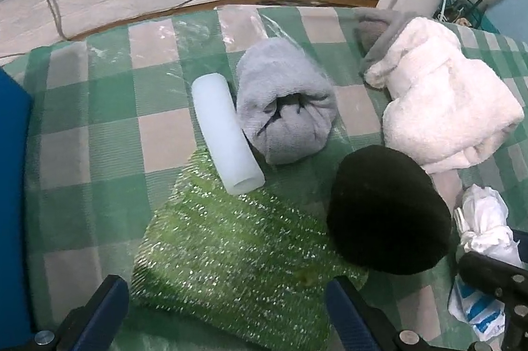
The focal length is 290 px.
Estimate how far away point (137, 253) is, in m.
0.133
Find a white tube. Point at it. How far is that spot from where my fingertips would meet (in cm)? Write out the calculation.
Where the fingertips would meet: pixel (224, 274), depth: about 13.1 cm
White tube: pixel (241, 176), depth: about 13.3 cm
Ahead = object depth - fingertip depth = 13.3 - 13.1 = 0.2 cm
Right of the fingertips: about 0.8 cm
Down from the fingertips: about -4.5 cm
Total distance = sqrt(ahead^2 + right^2 + down^2) = sqrt(0.2^2 + 0.8^2 + (-4.5)^2) = 4.6 cm
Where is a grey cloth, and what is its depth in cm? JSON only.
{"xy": [286, 104], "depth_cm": 13.2}
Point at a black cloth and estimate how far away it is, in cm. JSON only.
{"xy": [388, 218], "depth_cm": 10.7}
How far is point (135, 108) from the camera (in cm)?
15.3
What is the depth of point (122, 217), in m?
0.137
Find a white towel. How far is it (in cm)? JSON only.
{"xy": [451, 112], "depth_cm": 10.7}
